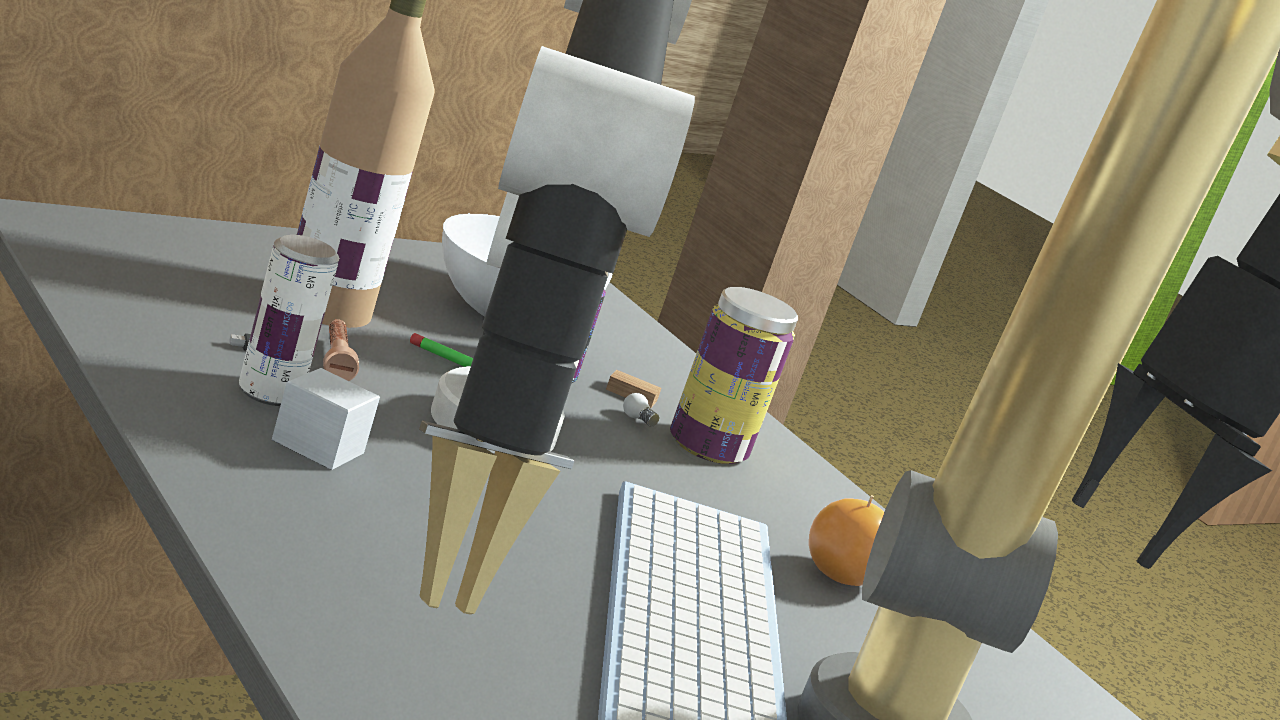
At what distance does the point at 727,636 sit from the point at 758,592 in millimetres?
87

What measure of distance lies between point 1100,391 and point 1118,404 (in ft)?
0.67

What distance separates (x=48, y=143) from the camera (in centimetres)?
170.8

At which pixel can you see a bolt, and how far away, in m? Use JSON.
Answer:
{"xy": [340, 353], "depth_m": 1.409}

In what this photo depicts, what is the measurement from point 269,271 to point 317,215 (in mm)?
204

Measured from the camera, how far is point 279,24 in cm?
178.3

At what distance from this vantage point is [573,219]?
92.9 cm

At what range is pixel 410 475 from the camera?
4.275 ft

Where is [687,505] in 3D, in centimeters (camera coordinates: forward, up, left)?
(137.5, -12.2, -4.0)

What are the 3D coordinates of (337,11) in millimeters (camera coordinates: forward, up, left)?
(1813, 386, 335)

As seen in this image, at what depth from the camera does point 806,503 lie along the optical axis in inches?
59.16

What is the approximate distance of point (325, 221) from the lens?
4.914 feet

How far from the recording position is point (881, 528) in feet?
3.73

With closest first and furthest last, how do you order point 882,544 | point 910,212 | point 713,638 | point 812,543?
point 882,544
point 713,638
point 812,543
point 910,212

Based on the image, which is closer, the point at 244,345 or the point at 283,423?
the point at 283,423

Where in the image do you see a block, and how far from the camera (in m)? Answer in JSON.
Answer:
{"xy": [325, 418], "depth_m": 1.259}

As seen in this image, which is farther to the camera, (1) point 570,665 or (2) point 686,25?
(2) point 686,25

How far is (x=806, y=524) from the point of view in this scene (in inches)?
57.46

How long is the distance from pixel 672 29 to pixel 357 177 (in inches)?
14.05
